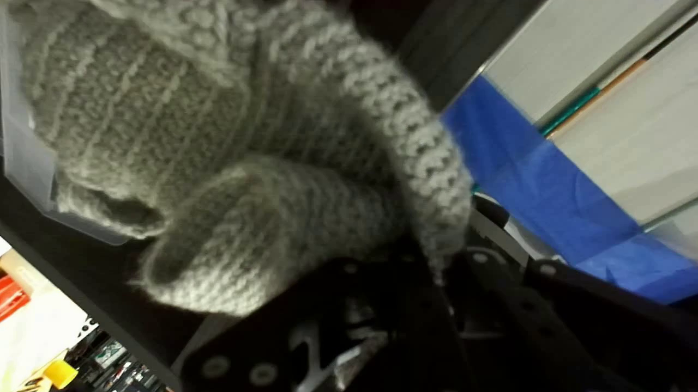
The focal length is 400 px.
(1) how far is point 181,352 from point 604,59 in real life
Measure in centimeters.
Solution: Around 37.3 cm.
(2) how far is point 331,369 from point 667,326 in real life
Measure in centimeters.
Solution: Around 8.4 cm.
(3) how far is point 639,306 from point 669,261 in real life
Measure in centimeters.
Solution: Around 15.8 cm.
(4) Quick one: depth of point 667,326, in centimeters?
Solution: Its depth is about 9.5 cm.
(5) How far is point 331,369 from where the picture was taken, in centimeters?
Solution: Roughly 11.1 cm.
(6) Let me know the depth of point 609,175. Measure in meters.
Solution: Around 0.206 m.
